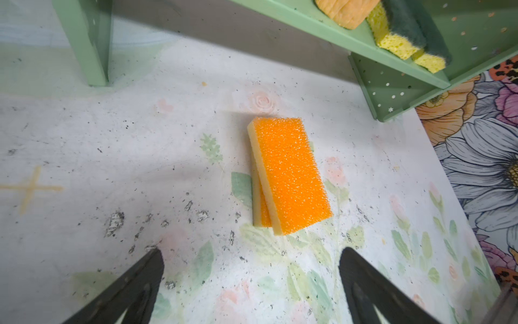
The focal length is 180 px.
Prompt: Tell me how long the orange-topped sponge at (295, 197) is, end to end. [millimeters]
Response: 113 millimeters

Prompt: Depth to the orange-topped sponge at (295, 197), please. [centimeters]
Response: 18.6 centimeters

